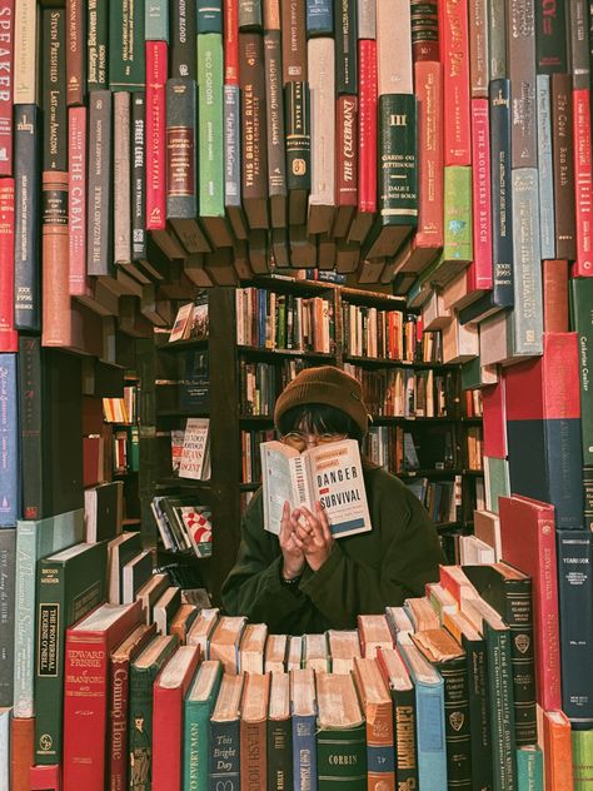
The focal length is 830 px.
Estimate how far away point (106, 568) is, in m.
1.079
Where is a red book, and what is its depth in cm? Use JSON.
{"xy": [543, 572], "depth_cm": 90.0}
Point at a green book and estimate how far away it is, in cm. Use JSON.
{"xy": [54, 617], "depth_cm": 93.3}
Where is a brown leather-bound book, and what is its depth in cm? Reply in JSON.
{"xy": [254, 128], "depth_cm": 96.3}
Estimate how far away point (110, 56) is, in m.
0.978
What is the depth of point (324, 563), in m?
1.282
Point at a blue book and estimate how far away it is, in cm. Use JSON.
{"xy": [26, 217], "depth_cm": 96.7}
